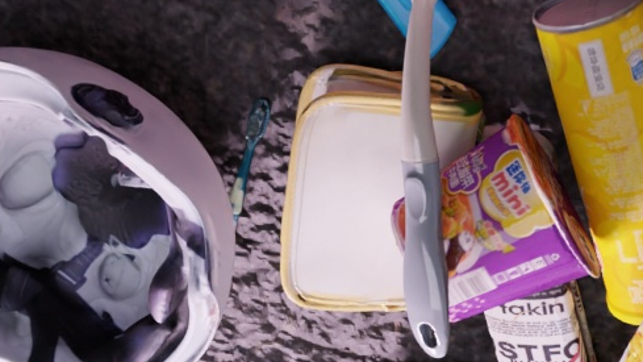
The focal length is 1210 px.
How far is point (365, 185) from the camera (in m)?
0.78
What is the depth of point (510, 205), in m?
0.69
